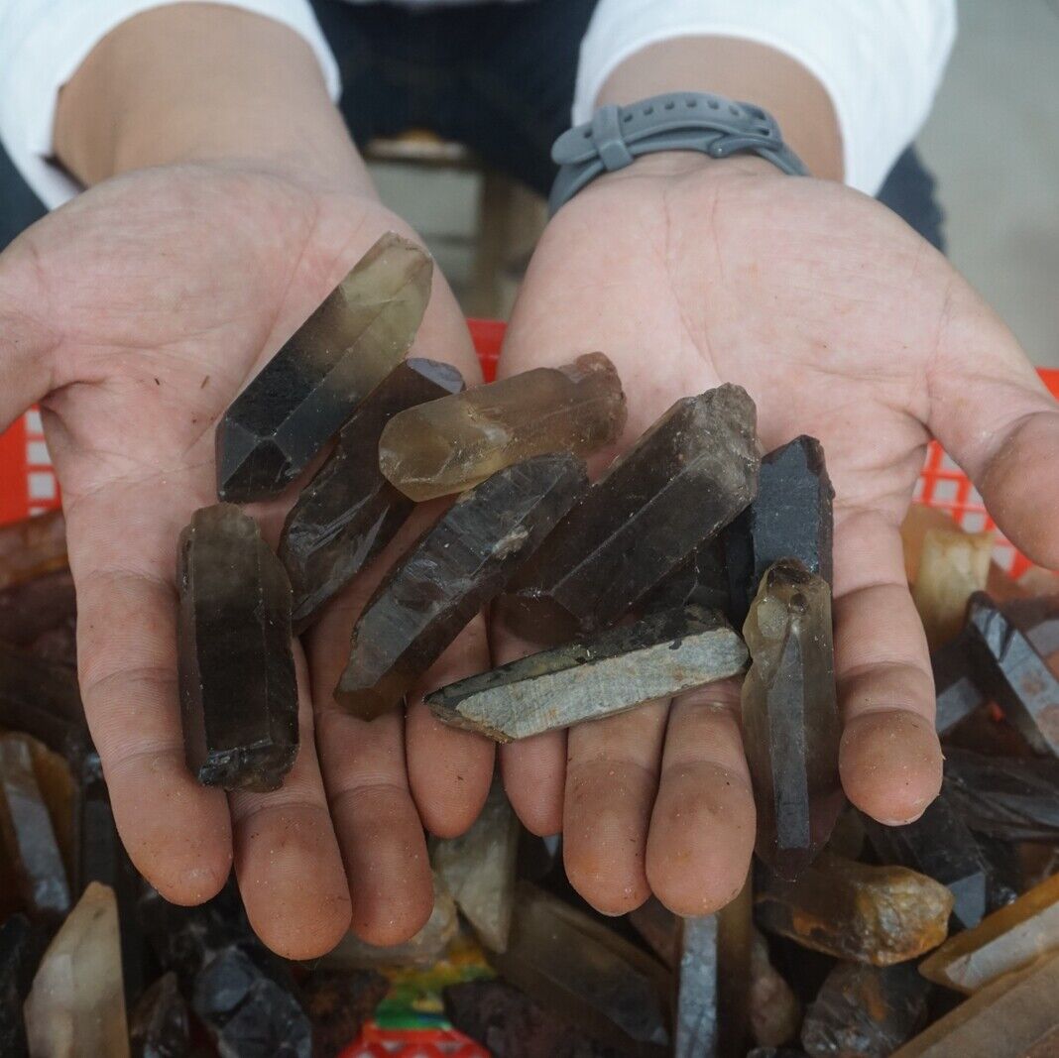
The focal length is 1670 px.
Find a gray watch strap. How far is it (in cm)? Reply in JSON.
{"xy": [665, 135], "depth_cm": 39.3}
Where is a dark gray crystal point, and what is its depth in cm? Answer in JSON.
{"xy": [595, 675], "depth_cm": 28.9}
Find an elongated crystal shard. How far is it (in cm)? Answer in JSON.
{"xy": [790, 718], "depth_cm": 28.0}
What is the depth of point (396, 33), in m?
0.501
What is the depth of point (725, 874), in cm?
26.3
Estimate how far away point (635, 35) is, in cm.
44.1
